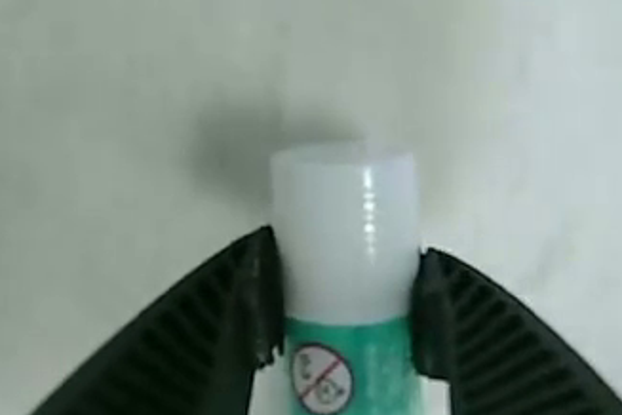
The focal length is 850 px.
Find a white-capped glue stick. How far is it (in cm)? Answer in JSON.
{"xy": [343, 210], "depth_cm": 12.3}
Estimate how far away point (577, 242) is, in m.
0.145
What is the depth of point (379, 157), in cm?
12.5
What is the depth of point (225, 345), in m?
0.109
